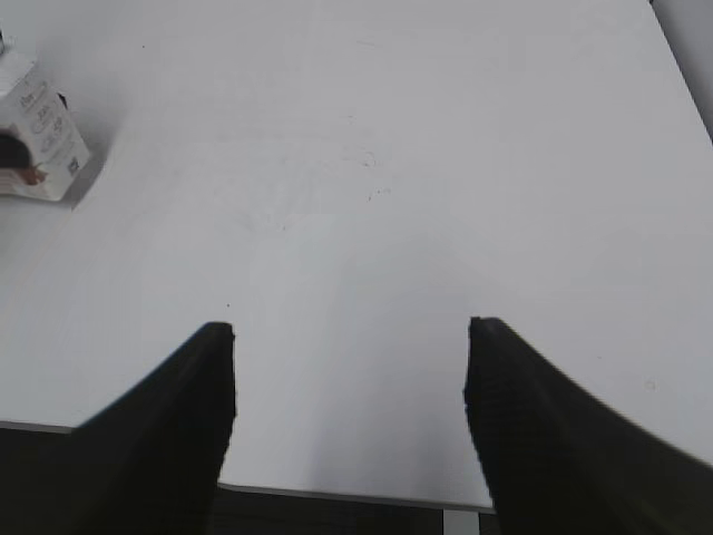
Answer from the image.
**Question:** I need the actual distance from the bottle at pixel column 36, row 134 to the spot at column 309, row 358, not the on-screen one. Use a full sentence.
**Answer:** Between the bottle at pixel column 36, row 134 and the spot at column 309, row 358, the distance is 241 mm.

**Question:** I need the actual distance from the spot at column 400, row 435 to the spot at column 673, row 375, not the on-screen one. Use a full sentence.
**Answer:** Between the spot at column 400, row 435 and the spot at column 673, row 375, the distance is 187 mm.

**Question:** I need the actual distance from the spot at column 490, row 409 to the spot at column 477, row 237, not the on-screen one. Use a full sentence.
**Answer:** Between the spot at column 490, row 409 and the spot at column 477, row 237, the distance is 334 mm.

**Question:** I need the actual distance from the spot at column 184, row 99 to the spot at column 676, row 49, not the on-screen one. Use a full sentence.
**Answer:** Between the spot at column 184, row 99 and the spot at column 676, row 49, the distance is 518 mm.

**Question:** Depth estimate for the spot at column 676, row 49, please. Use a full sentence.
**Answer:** In camera coordinates, the spot at column 676, row 49 has a depth of 595 mm.

